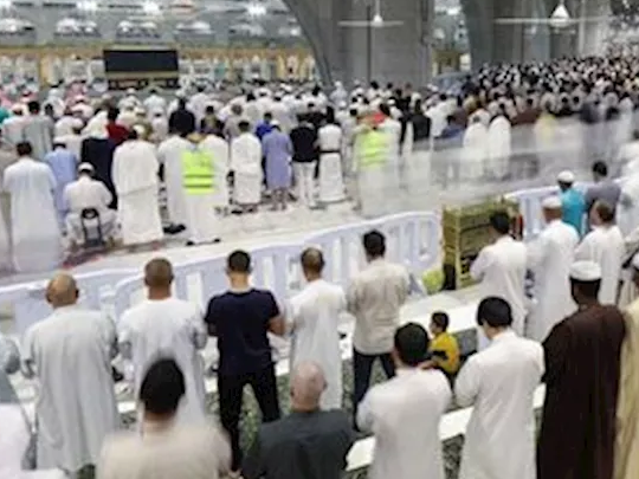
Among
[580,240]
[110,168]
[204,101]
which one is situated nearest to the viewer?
[580,240]

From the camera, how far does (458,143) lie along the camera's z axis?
369 inches

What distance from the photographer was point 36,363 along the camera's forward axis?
3749 millimetres

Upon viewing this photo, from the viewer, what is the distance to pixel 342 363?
5131mm

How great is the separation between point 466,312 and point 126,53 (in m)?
13.5

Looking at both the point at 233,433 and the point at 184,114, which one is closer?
the point at 233,433

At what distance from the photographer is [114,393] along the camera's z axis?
3.93 m

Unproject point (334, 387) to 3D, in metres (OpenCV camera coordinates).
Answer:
(0.11, 0.90, 4.43)

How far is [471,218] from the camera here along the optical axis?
614cm

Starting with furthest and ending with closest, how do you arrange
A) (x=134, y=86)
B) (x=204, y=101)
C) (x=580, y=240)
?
(x=134, y=86)
(x=204, y=101)
(x=580, y=240)

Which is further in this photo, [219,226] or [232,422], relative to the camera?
[219,226]

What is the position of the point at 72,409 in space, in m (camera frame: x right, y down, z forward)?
(-1.18, 0.84, 3.86)

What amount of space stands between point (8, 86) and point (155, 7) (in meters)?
8.37

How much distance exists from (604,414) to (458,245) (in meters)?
3.17

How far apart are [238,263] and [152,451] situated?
1418 mm

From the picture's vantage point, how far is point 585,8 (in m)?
28.9

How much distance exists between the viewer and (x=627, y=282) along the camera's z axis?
18.0 feet

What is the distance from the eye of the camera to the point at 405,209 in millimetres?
8603

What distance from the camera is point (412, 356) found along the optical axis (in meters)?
2.72

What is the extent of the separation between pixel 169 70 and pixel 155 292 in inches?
584

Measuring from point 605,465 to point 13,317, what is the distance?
3976 millimetres

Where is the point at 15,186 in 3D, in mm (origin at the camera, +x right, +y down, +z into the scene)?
(-2727, -494, 7378)
